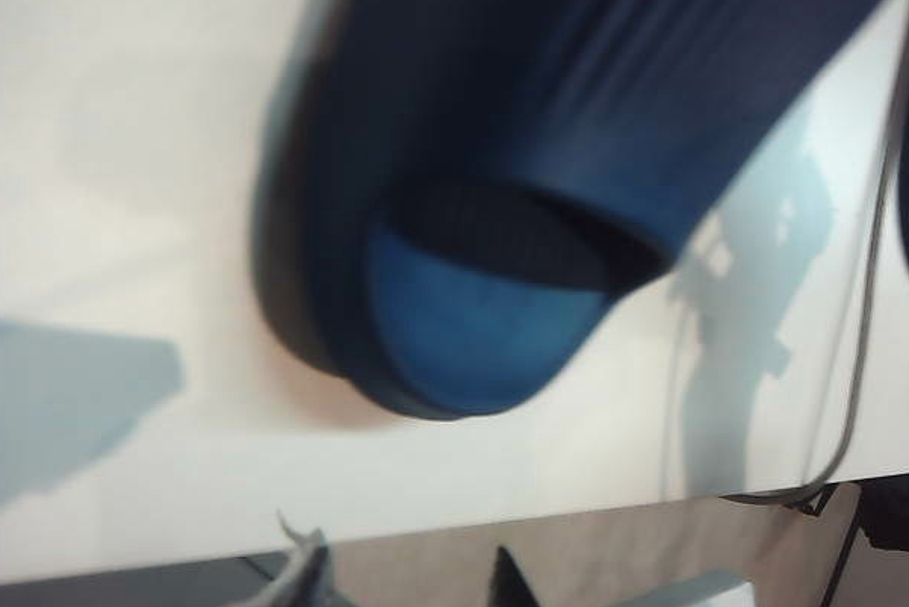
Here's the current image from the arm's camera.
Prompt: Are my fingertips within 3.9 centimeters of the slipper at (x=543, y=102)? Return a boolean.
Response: False

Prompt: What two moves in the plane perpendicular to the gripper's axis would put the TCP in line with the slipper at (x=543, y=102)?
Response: 2.0 centimeters to the right and 5.0 centimeters up

